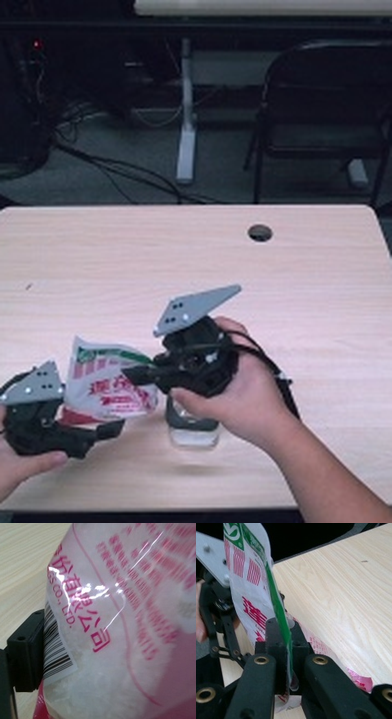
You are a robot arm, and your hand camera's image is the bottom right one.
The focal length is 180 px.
Could you estimate how far the surface at column 198, row 681 is from the camera?
A: 75 cm B: 18 cm C: 36 cm
=> C
Now determine: the surface at column 370, row 534 or the surface at column 232, row 624, which is farther from the camera?
A: the surface at column 232, row 624 B: the surface at column 370, row 534
=> B
Distance of the surface at column 262, row 610 from the lens?
A: 24 cm B: 12 cm
=> B
distance camera the surface at column 314, row 707
A: 27 cm B: 14 cm C: 7 cm D: 53 cm
=> C
Which is farther from the spot the photo was taken from, the surface at column 368, row 600 or the surface at column 368, row 559?
A: the surface at column 368, row 559 B: the surface at column 368, row 600
=> A
